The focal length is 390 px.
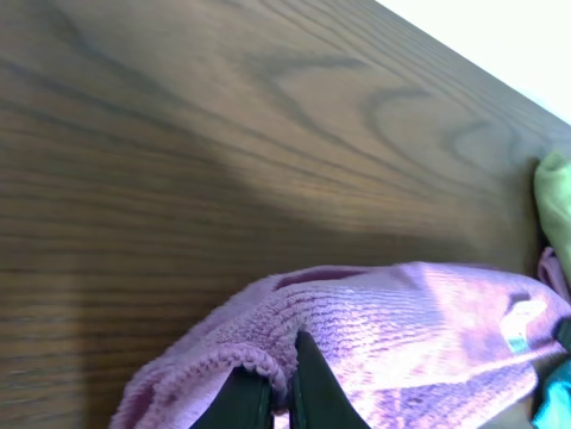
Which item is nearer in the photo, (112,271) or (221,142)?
(112,271)

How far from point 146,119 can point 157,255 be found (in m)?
0.061

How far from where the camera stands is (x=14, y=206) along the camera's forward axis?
0.135m

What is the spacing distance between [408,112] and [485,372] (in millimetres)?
195

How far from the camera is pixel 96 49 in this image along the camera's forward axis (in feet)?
0.536

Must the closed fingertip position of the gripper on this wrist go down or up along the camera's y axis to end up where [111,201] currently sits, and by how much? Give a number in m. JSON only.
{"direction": "up", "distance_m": 0.039}

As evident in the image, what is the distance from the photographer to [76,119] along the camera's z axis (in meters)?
0.153

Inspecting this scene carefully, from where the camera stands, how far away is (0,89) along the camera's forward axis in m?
0.138

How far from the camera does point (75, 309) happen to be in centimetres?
14.0

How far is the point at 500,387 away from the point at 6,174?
0.258m

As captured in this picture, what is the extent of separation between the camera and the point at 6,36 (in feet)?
0.468

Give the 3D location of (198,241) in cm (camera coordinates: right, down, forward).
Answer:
(-4.0, 1.2, 17.6)

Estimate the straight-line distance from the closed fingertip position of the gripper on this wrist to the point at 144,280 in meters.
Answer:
0.084

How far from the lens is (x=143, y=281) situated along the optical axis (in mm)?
158

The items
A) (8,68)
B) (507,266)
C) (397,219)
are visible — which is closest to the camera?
(8,68)

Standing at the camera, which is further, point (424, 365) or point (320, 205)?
point (320, 205)

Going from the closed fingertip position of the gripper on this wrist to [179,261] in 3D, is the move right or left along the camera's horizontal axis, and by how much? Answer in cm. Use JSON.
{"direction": "left", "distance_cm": 4.4}

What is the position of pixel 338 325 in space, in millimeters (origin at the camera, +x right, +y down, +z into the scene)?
(17, 36, 125)

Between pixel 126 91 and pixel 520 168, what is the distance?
1.399 feet

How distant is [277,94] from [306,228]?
7.9 cm

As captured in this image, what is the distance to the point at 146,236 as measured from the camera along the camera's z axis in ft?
0.531

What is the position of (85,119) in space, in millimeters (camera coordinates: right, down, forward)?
(-82, -38, 155)

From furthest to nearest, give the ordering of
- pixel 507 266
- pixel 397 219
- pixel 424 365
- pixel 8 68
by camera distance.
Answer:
pixel 507 266
pixel 397 219
pixel 424 365
pixel 8 68

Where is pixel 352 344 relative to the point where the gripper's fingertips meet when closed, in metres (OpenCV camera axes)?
(0.025, 0.010, 0.034)

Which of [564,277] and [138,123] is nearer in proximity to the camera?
[138,123]

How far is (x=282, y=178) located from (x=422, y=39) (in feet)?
0.754

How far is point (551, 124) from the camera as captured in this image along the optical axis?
53.9 centimetres
